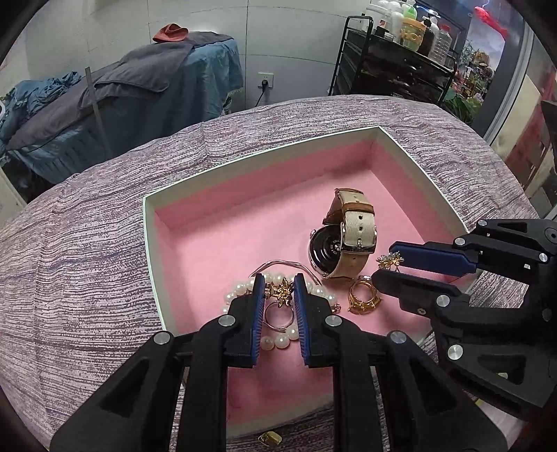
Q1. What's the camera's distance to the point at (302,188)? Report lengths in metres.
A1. The distance from the camera to the point at (302,188) is 0.180 m.

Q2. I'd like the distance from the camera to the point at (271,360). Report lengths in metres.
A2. Measured from the camera, the point at (271,360) is 0.116 m away.

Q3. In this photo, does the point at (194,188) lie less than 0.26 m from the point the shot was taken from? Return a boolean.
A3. true

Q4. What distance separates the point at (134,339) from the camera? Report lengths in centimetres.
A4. In camera coordinates, the point at (134,339) has a depth of 11.4 cm.

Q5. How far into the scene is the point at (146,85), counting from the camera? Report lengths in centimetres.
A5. Relative to the camera, the point at (146,85) sits at a depth of 41.1 cm.

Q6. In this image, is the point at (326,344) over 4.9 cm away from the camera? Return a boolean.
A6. true

